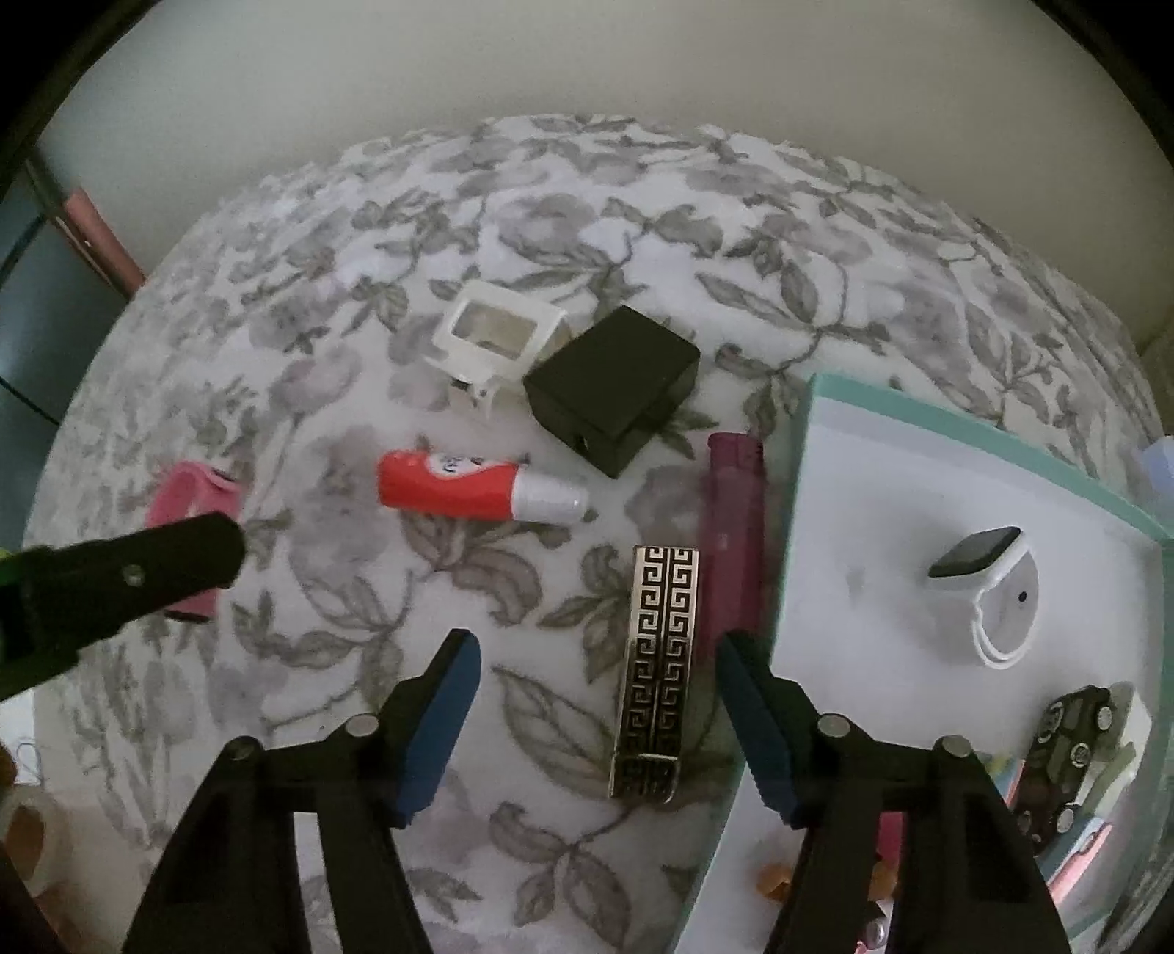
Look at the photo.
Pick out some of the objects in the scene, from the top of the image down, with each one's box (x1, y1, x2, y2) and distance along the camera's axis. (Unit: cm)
- white plastic frame: [426, 280, 572, 418], 15.9 cm
- black box: [524, 307, 700, 478], 14.3 cm
- purple tube: [695, 432, 765, 661], 14.4 cm
- red glue tube: [378, 451, 589, 524], 14.5 cm
- black gold patterned lighter: [609, 546, 699, 801], 11.8 cm

